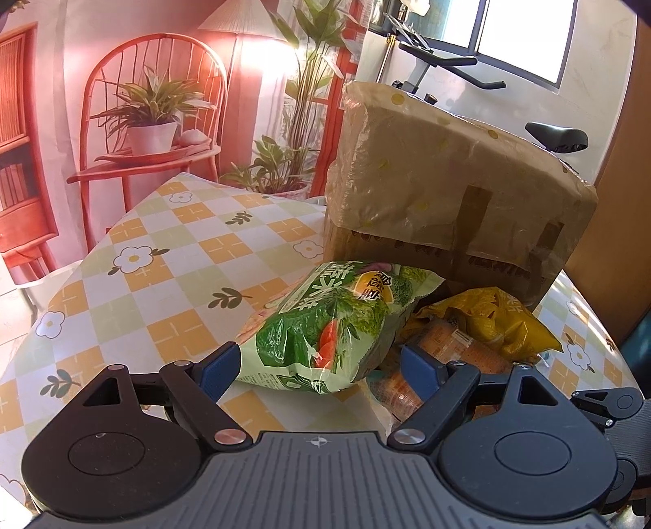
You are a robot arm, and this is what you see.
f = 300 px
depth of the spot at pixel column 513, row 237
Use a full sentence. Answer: The image puts the spot at pixel column 513, row 237 at a depth of 10.6 inches.
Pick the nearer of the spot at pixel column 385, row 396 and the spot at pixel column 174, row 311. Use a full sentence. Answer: Between the spot at pixel column 385, row 396 and the spot at pixel column 174, row 311, the lens is nearest to the spot at pixel column 385, row 396.
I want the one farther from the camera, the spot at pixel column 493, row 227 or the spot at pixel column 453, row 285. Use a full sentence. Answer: Between the spot at pixel column 493, row 227 and the spot at pixel column 453, row 285, the greater distance from the camera belongs to the spot at pixel column 453, row 285.
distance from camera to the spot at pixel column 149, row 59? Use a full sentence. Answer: The spot at pixel column 149, row 59 is at a depth of 19.9 inches.
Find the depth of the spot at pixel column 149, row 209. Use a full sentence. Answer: Seen from the camera, the spot at pixel column 149, row 209 lies at a depth of 16.8 inches.
